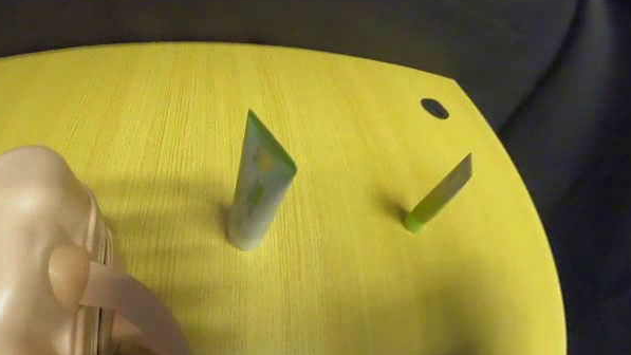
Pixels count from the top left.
Query: At what distance from the camera does the spot at (109, 0) appear in centimeters? No need to be exact. Don't use digits.
Result: thirty-eight centimetres
Query: Work out how far the spot at (376, 288) is from the camera's viewpoint. Answer in centimeters. No need to be exact. Don't use digits.
Result: thirty-four centimetres
Query: Where in the image can you see a slim green tube?
Result: (438, 193)
Query: I'd like the distance from the camera to the larger pale tube. Answer in centimeters. No need to be exact. Don't use digits.
Result: twenty-four centimetres
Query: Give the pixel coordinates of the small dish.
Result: small dish not found
